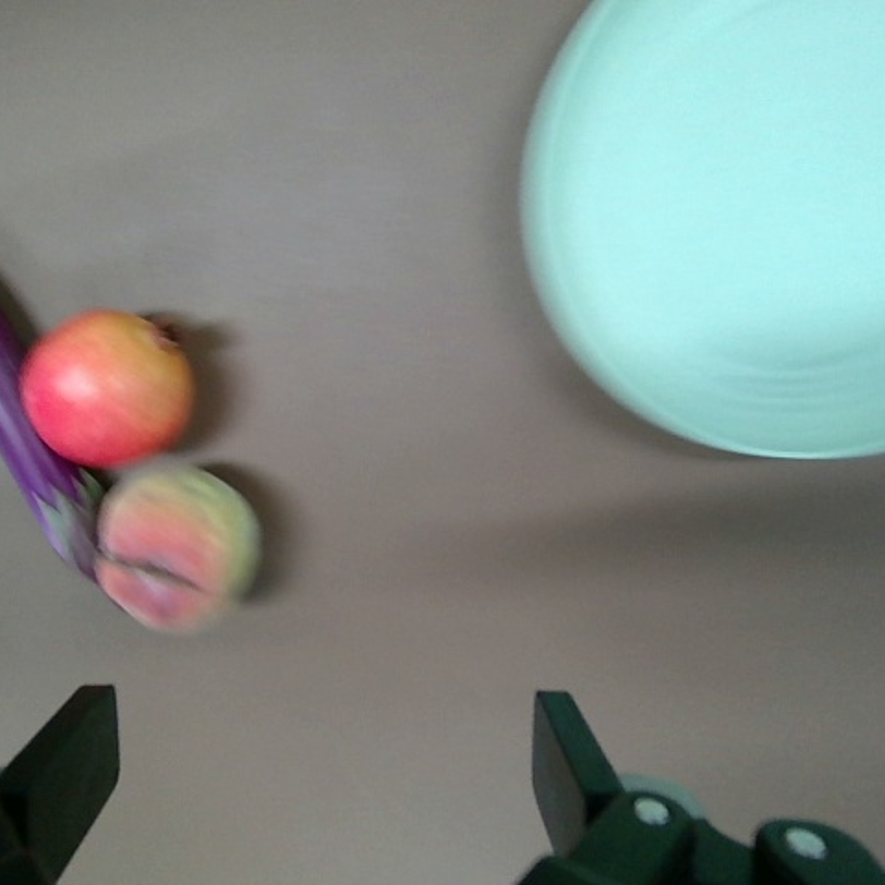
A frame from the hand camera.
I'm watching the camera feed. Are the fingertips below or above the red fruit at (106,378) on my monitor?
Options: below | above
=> below
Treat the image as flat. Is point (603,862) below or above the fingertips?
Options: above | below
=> below
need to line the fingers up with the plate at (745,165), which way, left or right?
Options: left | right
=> right
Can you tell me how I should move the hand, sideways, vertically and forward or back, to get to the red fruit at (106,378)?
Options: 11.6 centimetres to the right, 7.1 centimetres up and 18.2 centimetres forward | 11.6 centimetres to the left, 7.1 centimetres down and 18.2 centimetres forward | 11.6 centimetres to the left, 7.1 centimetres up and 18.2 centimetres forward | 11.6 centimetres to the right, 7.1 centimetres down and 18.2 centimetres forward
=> 11.6 centimetres to the left, 7.1 centimetres up and 18.2 centimetres forward
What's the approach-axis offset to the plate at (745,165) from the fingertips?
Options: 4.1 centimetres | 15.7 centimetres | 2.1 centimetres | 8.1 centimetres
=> 15.7 centimetres
